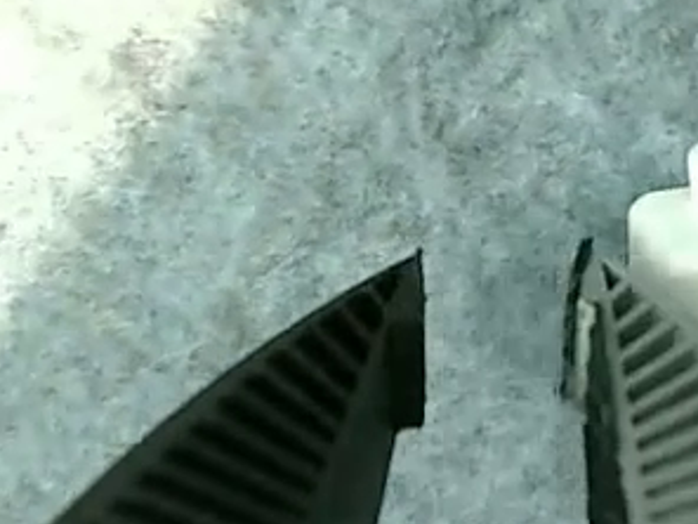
What's the distance to pixel [203, 511] from the camera position? Answer in a sentence.
The depth of pixel [203, 511] is 9.6 cm.

In terms of distance to the camera, which is greater: pixel [418, 284] or pixel [550, 503]? Answer in a sentence.
Between pixel [550, 503] and pixel [418, 284], the one that lies farther from the camera is pixel [550, 503].

Give the depth of pixel [246, 225] relative to the camera. Answer in a sentence.
The camera depth at pixel [246, 225] is 14.9 cm.

From this vantage point, how far off is pixel [611, 126]? Answer in a sentence.
From the lens, pixel [611, 126] is about 13.3 cm away.

What's the z-distance of pixel [222, 105] from the camera? Answer in a sentence.
In camera coordinates, pixel [222, 105] has a depth of 14.0 cm.

Report the depth value at pixel [67, 29]. Answer in a sentence.
Measured from the camera, pixel [67, 29] is 13.8 cm away.

